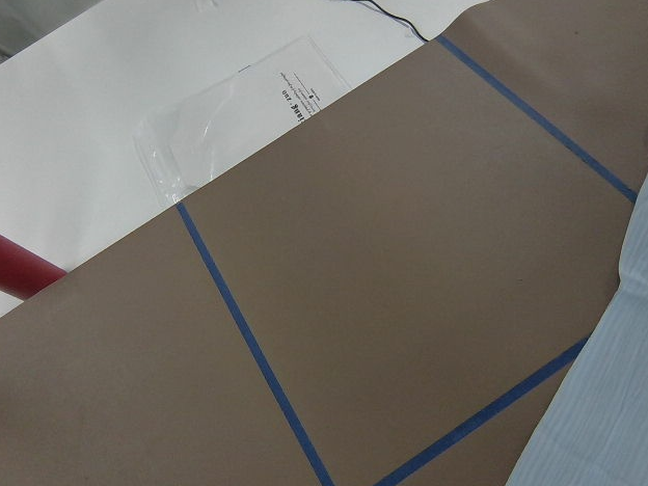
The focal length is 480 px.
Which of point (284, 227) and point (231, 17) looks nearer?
point (284, 227)

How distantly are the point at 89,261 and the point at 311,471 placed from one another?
37.4cm

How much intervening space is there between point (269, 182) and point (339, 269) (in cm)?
15.2

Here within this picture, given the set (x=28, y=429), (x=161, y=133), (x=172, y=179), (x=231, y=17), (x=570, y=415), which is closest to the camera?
(x=570, y=415)

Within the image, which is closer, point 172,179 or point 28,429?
point 28,429

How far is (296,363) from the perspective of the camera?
1.595 feet

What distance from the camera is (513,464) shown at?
1.330 feet

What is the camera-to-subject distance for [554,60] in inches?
22.77

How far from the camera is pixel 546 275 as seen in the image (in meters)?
0.469

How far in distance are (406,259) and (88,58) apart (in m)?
0.806

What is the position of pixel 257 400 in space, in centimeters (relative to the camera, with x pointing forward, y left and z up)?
(47.9, 6.7, -15.7)

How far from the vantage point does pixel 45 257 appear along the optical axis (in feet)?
2.469

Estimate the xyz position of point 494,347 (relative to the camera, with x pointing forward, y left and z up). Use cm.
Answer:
(45.1, -16.0, -9.8)

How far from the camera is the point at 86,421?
50.9 centimetres

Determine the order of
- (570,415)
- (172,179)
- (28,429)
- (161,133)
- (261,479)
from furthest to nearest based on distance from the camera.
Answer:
(161,133)
(172,179)
(28,429)
(261,479)
(570,415)

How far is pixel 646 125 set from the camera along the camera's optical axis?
515 millimetres

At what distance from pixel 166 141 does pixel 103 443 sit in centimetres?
48.8

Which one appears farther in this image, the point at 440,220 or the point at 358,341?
the point at 440,220

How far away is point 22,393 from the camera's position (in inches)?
21.29

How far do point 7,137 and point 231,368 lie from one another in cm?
72.4

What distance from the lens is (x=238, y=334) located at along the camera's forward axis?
514mm

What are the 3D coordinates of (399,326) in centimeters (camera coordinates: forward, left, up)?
(47.9, -7.5, -8.3)

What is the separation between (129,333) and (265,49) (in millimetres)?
551
